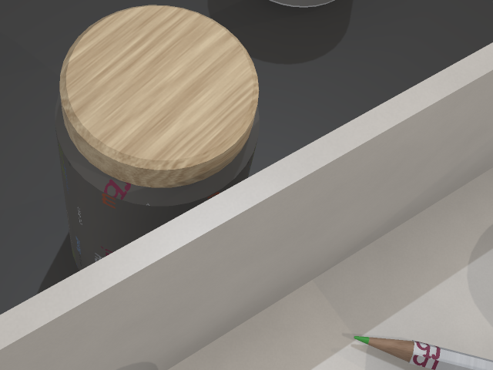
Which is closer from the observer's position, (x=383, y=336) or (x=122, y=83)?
(x=122, y=83)

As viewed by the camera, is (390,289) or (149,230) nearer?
(149,230)

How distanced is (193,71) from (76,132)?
0.132ft

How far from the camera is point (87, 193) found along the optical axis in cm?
27.8

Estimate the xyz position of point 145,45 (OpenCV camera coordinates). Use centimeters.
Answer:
(-3.1, -4.3, 27.2)

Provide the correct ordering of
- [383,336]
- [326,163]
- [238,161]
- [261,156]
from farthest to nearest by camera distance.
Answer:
1. [261,156]
2. [383,336]
3. [238,161]
4. [326,163]

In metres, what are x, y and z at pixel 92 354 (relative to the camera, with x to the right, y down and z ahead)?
(-0.047, 0.051, 0.268)

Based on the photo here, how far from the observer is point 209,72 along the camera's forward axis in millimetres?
271

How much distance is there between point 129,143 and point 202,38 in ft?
0.146

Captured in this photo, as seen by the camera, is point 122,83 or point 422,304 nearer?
point 122,83

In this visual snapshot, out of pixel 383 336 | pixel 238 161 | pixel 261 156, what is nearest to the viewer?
pixel 238 161

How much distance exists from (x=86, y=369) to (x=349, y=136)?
109mm

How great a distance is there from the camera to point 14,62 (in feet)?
1.322

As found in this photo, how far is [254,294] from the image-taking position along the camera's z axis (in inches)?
12.95

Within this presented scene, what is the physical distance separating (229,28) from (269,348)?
16.0cm

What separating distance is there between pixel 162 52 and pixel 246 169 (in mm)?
47

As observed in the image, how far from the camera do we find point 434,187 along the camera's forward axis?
0.366 m

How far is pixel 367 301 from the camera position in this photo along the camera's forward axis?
36.5 cm

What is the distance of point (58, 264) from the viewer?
1.181 ft

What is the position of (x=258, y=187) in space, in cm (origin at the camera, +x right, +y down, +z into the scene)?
(0.3, 0.1, 25.0)

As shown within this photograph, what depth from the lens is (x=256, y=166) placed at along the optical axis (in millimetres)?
393

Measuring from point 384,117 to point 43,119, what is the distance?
0.180m

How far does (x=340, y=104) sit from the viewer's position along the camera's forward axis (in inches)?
16.28
